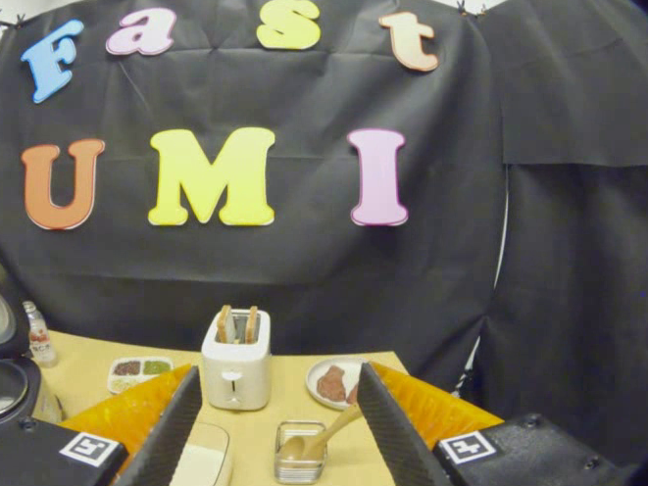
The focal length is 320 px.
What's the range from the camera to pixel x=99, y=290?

about 29.7 inches

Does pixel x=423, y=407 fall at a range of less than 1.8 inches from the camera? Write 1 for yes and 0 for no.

0

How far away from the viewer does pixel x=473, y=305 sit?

about 37.9 inches

